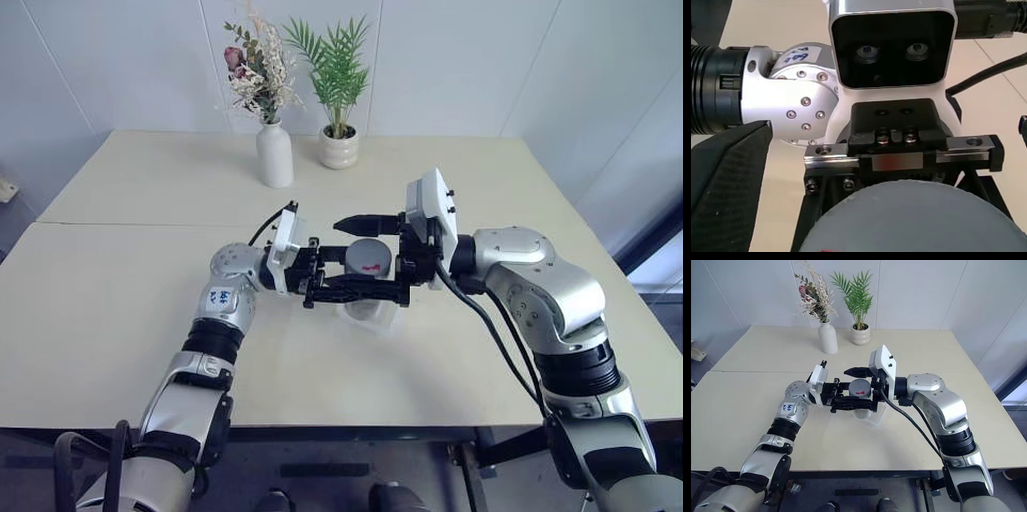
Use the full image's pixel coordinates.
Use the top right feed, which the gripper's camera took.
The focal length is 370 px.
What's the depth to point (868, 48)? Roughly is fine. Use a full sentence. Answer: The range from the camera to point (868, 48) is 5 inches.
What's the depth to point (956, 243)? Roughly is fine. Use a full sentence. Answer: The range from the camera to point (956, 243) is 3 inches.
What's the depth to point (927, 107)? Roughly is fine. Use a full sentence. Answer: The range from the camera to point (927, 107) is 6 inches.
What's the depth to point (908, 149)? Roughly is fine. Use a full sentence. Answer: The range from the camera to point (908, 149) is 5 inches.
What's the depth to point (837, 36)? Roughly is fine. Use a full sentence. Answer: The range from the camera to point (837, 36) is 5 inches.
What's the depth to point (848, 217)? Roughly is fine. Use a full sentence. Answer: The range from the camera to point (848, 217) is 3 inches.
